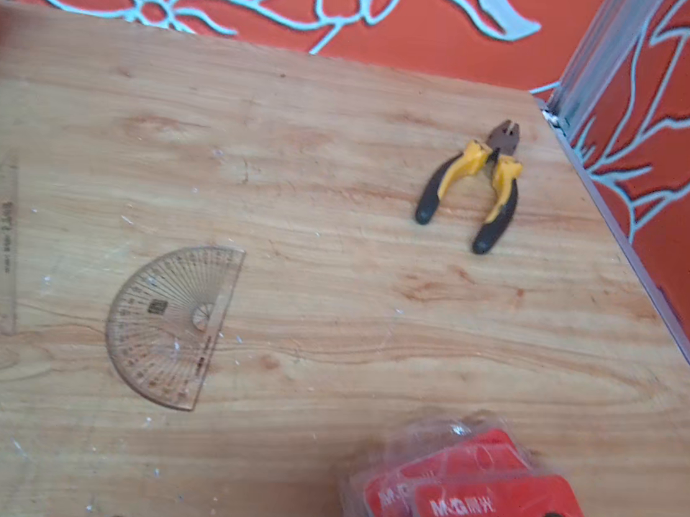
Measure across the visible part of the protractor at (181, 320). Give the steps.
Real size ~ 5.7 cm
Edge pixels: (114, 299), (219, 333)
Size in pixels = sqrt((219 - 114)**2 + (333 - 299)**2) = 110 px
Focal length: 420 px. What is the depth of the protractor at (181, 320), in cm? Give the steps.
Depth = focal length * real size / size in pixels = 420 * 5.7 / 110 = 21.8 cm
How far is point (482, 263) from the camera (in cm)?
28.7
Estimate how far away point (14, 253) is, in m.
0.226
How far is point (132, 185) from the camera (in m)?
0.271
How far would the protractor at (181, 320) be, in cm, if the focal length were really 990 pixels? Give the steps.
Depth = focal length * real size / size in pixels = 990 * 5.7 / 110 = 51.3 cm
